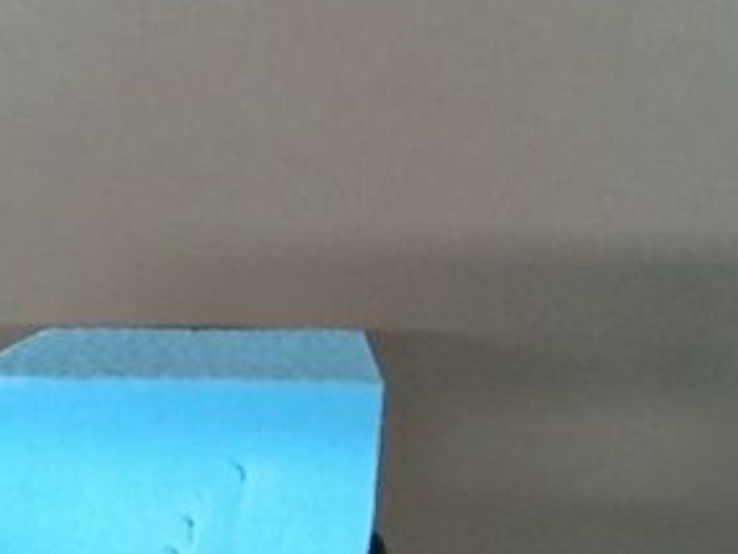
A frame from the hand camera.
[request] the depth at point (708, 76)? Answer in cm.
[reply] approx. 20.5 centimetres
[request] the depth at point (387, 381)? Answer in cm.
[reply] approx. 21.0 centimetres
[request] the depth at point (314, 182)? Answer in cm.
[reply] approx. 20.1 centimetres
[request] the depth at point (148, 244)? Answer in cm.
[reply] approx. 20.0 centimetres
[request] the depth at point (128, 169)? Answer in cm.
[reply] approx. 19.7 centimetres
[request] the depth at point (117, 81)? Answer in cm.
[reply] approx. 19.4 centimetres
